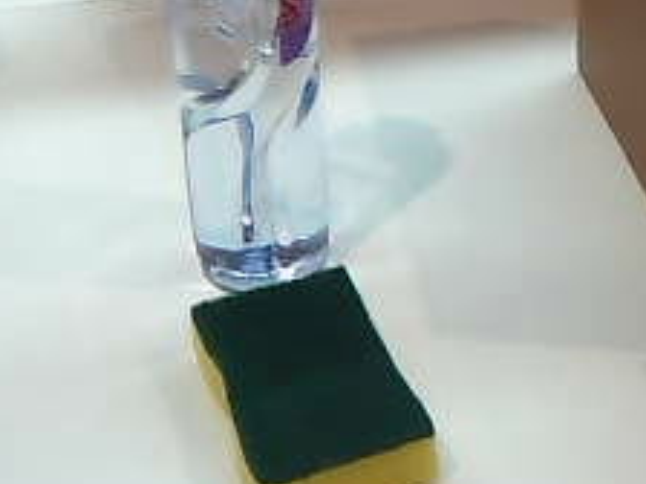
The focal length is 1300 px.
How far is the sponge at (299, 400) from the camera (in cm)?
50.3
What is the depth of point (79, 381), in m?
0.552
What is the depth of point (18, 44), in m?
0.783
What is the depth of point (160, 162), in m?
0.682
